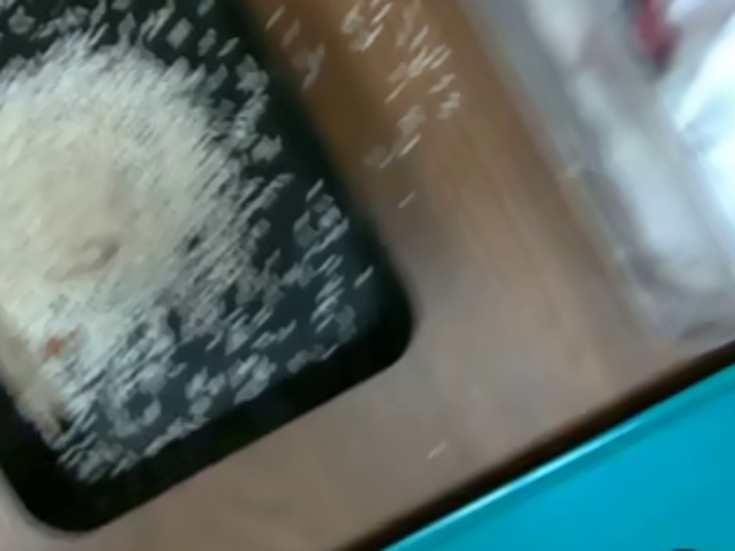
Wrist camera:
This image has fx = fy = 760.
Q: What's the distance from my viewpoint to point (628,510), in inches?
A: 14.0in, roughly.
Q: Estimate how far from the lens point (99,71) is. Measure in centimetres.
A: Estimated at 32.3cm.
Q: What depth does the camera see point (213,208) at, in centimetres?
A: Point (213,208) sits about 33.1cm away.
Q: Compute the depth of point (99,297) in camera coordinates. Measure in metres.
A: Estimated at 0.328m.
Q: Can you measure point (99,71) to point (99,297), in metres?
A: Around 0.099m, point to point.
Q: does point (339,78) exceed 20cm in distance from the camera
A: Yes.
